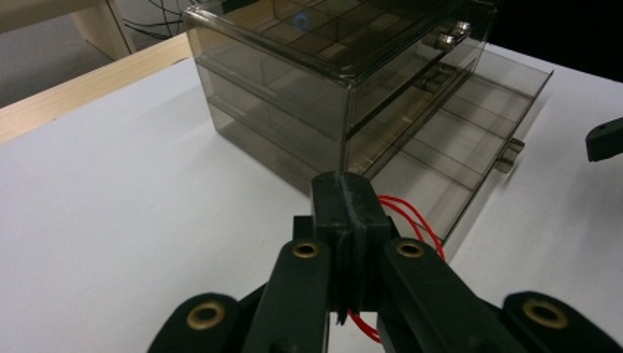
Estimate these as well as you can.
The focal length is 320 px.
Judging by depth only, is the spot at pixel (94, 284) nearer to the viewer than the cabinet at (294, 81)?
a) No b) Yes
a) No

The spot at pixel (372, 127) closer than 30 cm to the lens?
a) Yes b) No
a) Yes

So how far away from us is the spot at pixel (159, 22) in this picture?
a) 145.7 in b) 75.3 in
b) 75.3 in

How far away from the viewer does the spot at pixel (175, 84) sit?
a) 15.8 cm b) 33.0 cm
b) 33.0 cm

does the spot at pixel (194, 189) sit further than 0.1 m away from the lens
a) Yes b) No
a) Yes

